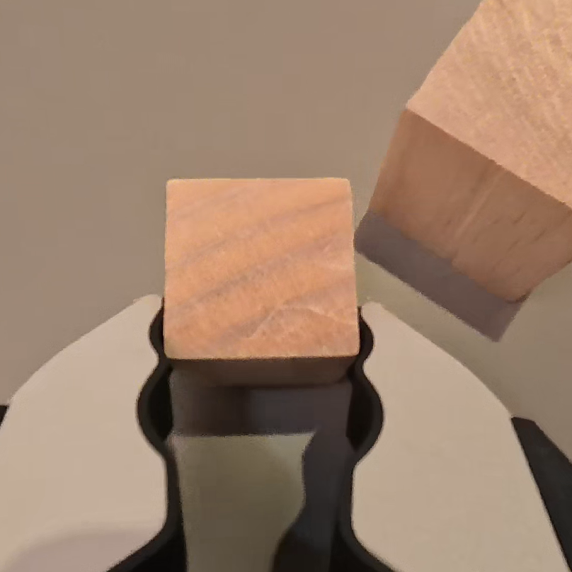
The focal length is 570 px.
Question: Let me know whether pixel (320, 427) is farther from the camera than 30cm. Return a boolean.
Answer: False

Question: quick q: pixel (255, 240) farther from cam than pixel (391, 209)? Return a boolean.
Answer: False

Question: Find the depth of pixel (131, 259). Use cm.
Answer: 16.9

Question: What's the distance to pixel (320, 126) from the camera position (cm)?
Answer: 18.5

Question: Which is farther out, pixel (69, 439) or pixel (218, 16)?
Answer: pixel (218, 16)

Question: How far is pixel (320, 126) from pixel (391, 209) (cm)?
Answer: 3.9

